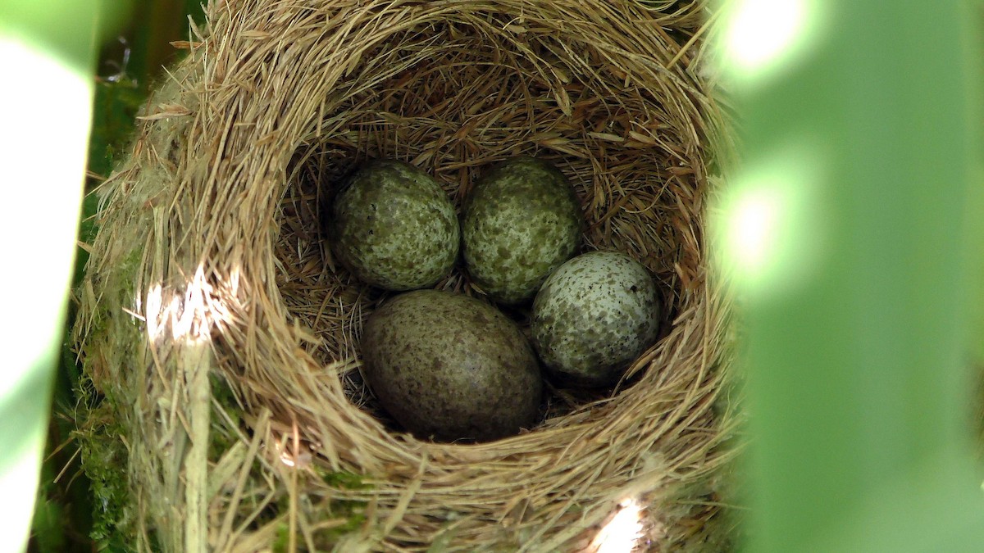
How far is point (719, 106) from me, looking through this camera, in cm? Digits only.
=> 14.2
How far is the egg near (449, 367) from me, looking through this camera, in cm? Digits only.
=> 14.9
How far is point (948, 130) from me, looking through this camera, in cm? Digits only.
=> 6.3
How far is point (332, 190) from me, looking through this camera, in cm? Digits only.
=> 16.4
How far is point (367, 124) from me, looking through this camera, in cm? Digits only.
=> 16.3
